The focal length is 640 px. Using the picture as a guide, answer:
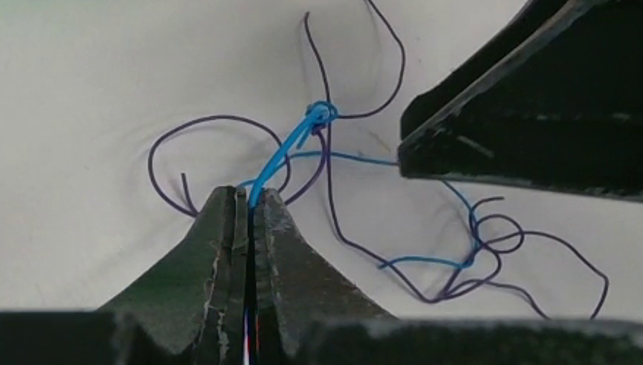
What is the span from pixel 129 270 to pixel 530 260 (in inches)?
8.82

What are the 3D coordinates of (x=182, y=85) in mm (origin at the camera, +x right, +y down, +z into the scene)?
(-69, -48, 309)

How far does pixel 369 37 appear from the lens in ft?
1.246

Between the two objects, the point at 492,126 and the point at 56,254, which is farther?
the point at 56,254

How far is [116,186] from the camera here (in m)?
0.275

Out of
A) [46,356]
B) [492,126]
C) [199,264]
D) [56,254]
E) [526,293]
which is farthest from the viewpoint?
[526,293]

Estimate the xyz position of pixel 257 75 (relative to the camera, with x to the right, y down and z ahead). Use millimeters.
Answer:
(-35, -56, 332)

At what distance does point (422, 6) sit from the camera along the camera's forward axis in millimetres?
413

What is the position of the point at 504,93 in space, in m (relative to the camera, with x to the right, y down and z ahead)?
(0.057, -0.029, 0.206)

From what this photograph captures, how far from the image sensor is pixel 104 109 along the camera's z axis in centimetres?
28.5

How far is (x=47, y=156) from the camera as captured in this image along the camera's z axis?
0.265 m

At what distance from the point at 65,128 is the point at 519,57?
0.190 m

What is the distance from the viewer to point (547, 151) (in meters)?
0.209

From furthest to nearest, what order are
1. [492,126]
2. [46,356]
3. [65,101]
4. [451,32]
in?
[451,32]
[65,101]
[492,126]
[46,356]

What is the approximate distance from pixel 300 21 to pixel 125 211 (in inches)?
6.10

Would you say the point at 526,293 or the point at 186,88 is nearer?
the point at 186,88

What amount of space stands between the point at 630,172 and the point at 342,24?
210 mm

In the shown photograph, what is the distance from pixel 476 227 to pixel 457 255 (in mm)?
24

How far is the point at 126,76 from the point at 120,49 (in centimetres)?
1.6

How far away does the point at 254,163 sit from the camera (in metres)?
0.312

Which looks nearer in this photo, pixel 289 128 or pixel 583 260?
pixel 289 128

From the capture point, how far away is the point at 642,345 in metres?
0.036

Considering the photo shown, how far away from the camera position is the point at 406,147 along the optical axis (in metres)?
0.218
